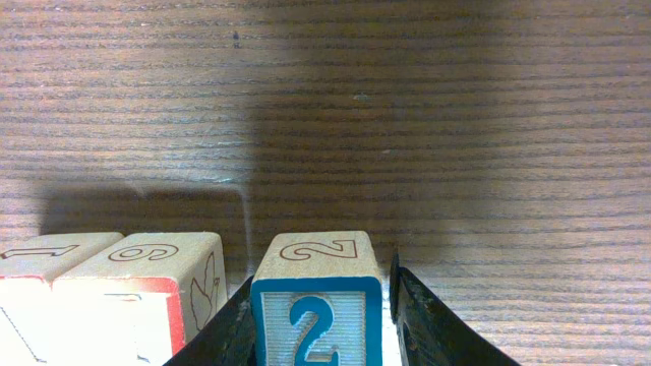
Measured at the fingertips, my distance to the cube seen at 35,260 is 8 centimetres.
